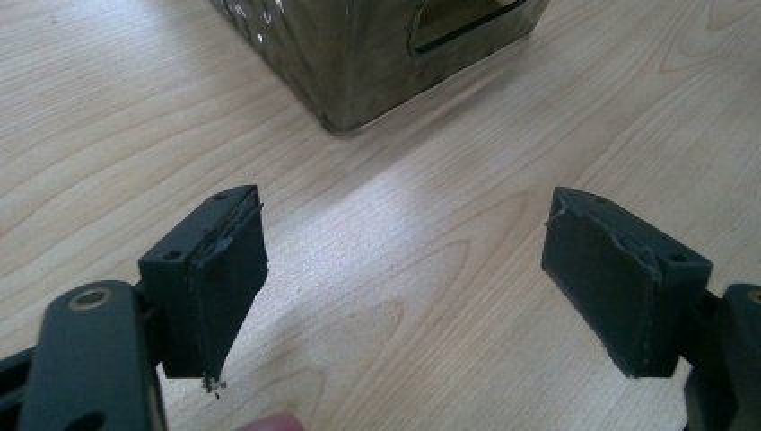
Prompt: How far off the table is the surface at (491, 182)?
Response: It's 0 millimetres up.

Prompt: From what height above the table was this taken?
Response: The camera is at 143 millimetres.

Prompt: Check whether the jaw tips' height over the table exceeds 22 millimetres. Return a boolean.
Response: True

